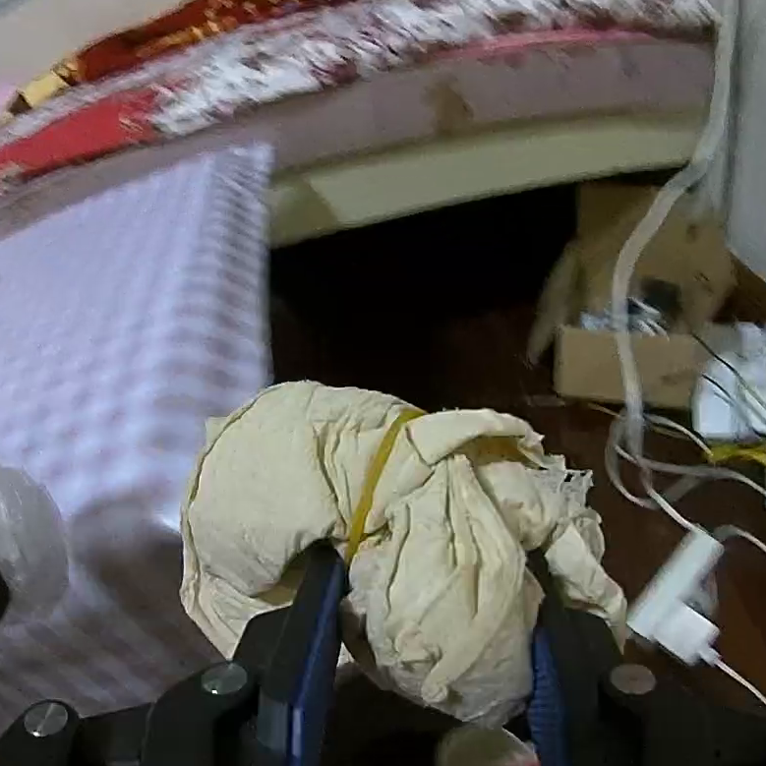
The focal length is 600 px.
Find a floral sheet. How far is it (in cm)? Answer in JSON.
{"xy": [416, 17], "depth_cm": 64.3}
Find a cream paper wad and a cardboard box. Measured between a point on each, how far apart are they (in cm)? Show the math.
Cream paper wad: pixel (406, 518), depth ≈ 10.5 cm
Cardboard box: pixel (589, 364), depth ≈ 79.9 cm
Offset across the image ≈ 24.4 cm
Depth offset = 79.9 − 10.5 = 69.4 cm
Distance = √(offset across the image² + depth offset²) = √(24.4² + 69.4²) = 73.6 cm
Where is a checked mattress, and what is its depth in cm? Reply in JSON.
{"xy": [101, 361], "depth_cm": 31.4}
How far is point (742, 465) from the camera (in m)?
0.698
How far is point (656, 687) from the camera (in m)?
0.075
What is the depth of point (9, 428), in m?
0.287
